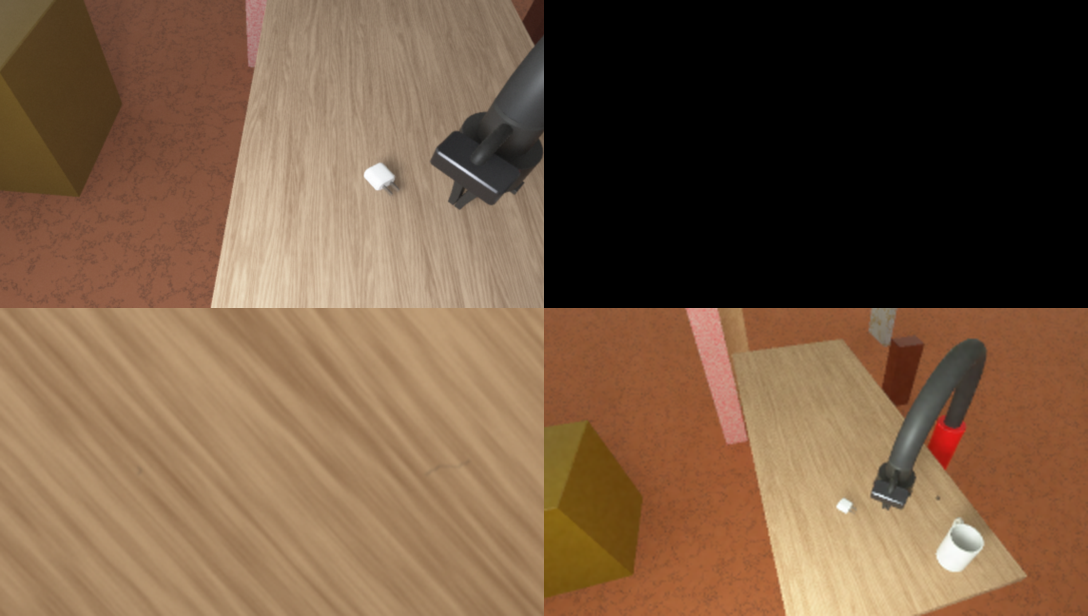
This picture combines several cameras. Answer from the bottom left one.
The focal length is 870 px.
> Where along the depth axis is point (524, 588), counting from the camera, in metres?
0.141 m
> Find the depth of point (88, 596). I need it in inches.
5.9 in
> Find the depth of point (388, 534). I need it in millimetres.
144 mm
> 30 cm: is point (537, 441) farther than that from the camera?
no
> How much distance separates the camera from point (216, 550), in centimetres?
14.7 cm
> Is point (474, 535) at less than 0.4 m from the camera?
yes
